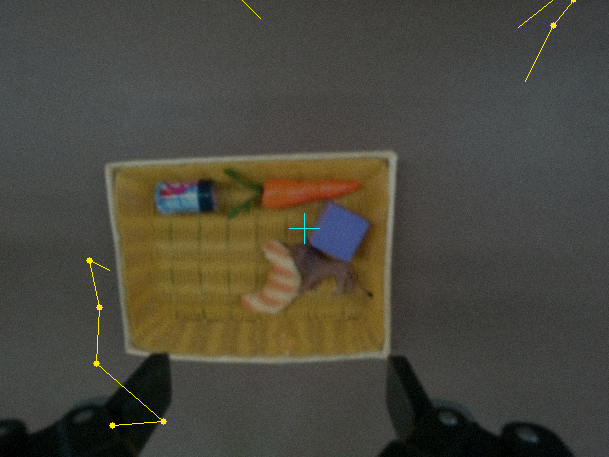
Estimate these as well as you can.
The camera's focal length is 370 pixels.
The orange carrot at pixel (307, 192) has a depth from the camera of 52.4 cm.
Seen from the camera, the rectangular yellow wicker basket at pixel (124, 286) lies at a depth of 51.7 cm.
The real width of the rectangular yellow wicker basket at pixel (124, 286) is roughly 37.9 cm.
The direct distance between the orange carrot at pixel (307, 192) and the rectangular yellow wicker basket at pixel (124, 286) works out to 29.2 cm.
